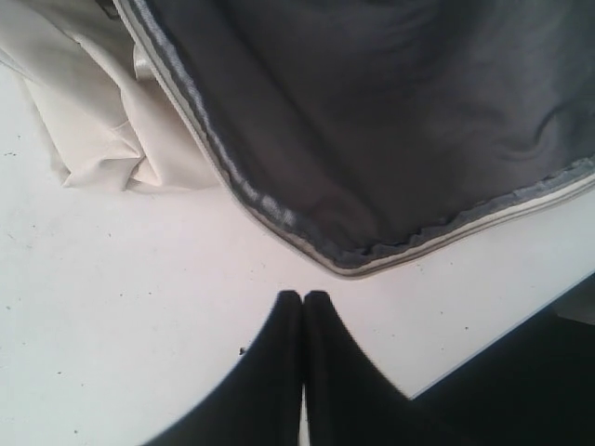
Find the distance between the point at 137,388 and the point at 34,419. (Unit: inches) Number only.
Answer: 2.4
Find the distance between the point at 593,295 and the camera. (Unit: inches) Number only.
Answer: 12.5
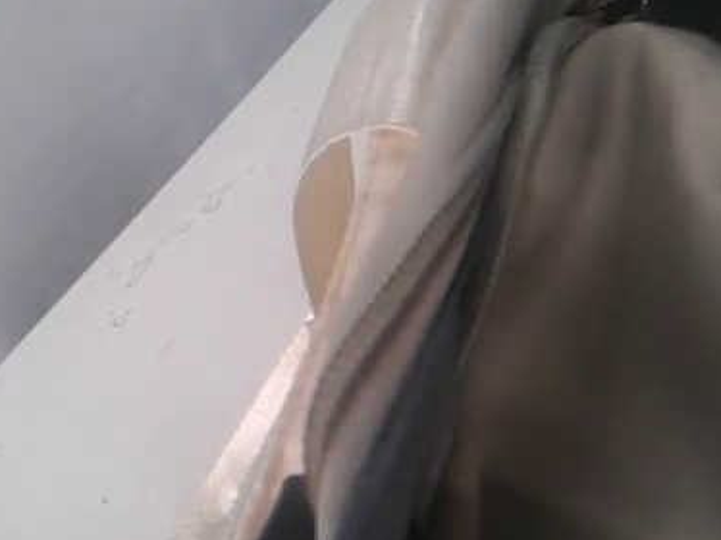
Find the distance between the point at 293,112 and the point at 282,37. (Unit: inches) Number only.
Answer: 3.5
Find the distance between the point at 137,20 and the camera. (Unit: inches) Number only.
Answer: 18.6
